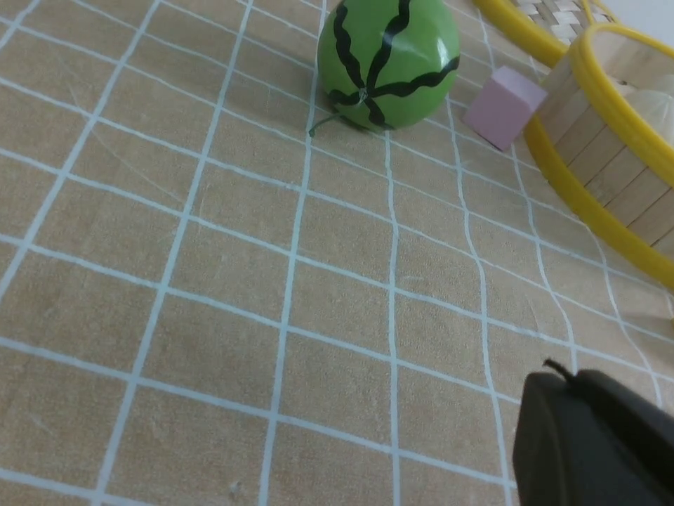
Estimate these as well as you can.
nearer item, pixel <229, 410> vs pixel <473, 277>: pixel <229, 410>
Euclidean pixel <417, 379>–pixel <654, 286> (cm): 21.8
est. distance pixel <229, 410> to pixel <599, 230> (cm): 28.8
depth order pixel <654, 286> vs pixel <417, 379> - farther: pixel <654, 286>
pixel <599, 230>/pixel <540, 307> farther from lens: pixel <599, 230>
range to pixel <637, 446> (cm): 9.3
